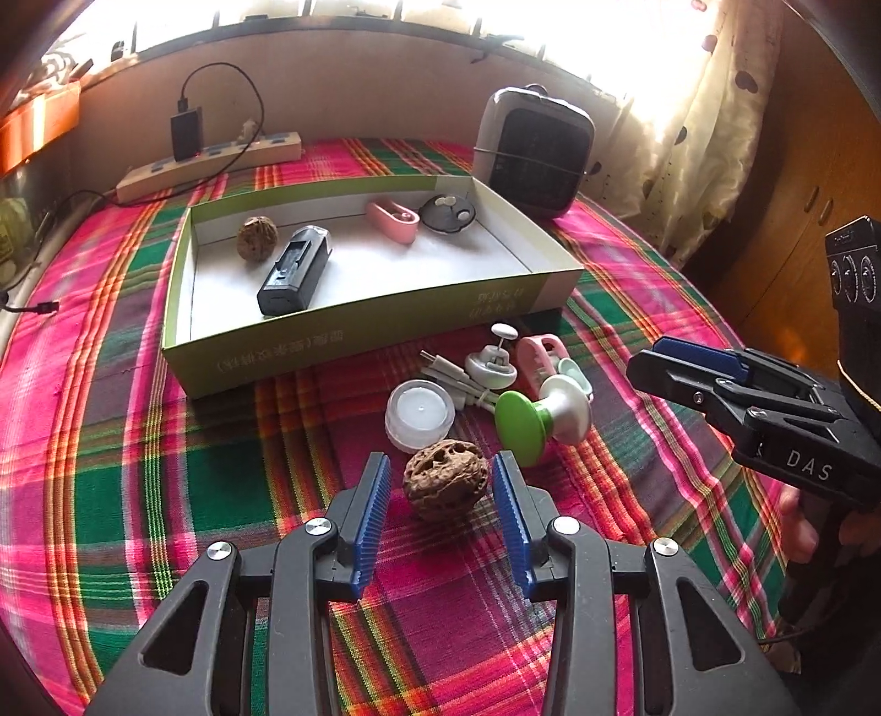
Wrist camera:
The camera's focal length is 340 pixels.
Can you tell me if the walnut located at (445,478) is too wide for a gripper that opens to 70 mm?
No.
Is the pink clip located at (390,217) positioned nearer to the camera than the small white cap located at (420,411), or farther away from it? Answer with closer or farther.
farther
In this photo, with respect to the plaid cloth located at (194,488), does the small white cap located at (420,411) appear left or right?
right
